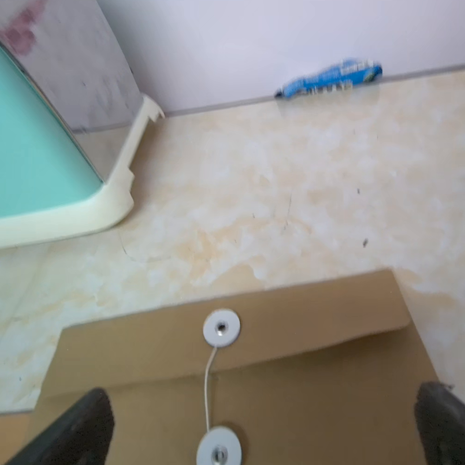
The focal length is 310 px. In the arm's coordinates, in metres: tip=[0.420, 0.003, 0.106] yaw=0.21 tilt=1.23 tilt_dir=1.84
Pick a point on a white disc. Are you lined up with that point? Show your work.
White disc: pixel (219, 454)
Spot straight below the gripper: (291, 458)
Offset right in the picture ≈ -0.037 m
Offset up in the picture ≈ 0.002 m
Picture right, in the arm's axes = (cos(yaw), sin(yaw)) = (cos(0.21), sin(0.21)) = (0.978, 0.208)
Picture up, in the arm's axes = (-sin(yaw), cos(yaw)) = (-0.208, 0.978)
Move = offset right × picture right + offset up × picture up = -0.037 × (0.978, 0.208) + 0.002 × (-0.208, 0.978) = (-0.037, -0.006) m
Target = tip + move = (0.420, 0.003) + (-0.037, -0.006) = (0.383, -0.003) m
Distance to move = √((-0.037)² + (-0.006)²) = 0.037 m
Lined up (within 0.02 m)? 0.037 ≥ 0.02, so no
